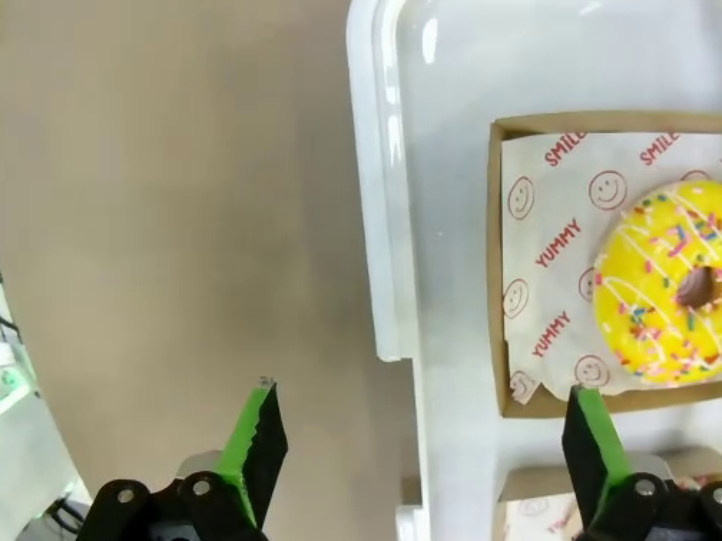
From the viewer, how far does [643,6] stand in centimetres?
17.7

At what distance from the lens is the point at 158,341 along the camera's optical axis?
0.28 meters

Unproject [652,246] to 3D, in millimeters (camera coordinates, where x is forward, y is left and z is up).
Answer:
(184, -115, 9)

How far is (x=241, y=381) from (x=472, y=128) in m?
0.18

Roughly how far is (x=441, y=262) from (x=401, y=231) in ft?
0.11

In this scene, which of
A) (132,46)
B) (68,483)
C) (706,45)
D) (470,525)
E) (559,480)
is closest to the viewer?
(706,45)

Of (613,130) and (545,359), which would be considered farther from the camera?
(545,359)

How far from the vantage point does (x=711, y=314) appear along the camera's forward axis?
0.634ft

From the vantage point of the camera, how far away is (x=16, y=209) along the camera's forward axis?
0.875 feet

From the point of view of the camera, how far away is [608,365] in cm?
23.1

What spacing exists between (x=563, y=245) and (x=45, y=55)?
286 mm

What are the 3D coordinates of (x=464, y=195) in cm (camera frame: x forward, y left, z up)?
(22.1, -4.5, 3.3)

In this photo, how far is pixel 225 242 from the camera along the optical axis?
25.2 cm

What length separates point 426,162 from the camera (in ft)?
0.71

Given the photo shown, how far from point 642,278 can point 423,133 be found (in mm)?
109

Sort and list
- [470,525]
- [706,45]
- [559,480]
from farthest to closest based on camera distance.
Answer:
[470,525]
[559,480]
[706,45]

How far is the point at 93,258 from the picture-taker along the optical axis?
269 mm

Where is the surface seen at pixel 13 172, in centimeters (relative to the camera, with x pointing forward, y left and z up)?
(25.8, 20.8, 5.6)

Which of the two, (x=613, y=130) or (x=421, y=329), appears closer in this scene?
(x=613, y=130)

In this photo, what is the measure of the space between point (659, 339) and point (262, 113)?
0.20 meters

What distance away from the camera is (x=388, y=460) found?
0.28m

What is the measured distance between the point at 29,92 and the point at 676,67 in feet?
1.08
